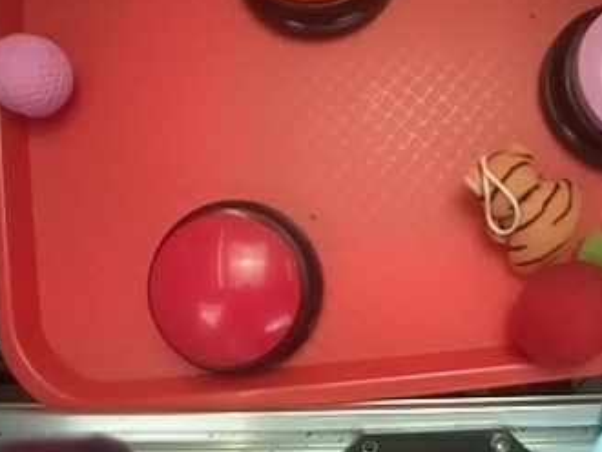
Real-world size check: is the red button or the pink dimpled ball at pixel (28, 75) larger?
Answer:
The red button
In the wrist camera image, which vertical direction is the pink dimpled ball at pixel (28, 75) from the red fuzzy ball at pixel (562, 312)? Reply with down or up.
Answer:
Up
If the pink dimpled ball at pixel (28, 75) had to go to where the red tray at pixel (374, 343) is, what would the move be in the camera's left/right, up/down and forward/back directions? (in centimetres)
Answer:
Right by 16.9cm / down by 13.3cm / forward by 2.2cm
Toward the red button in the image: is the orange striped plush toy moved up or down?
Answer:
Down
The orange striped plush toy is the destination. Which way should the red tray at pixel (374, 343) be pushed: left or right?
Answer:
Right
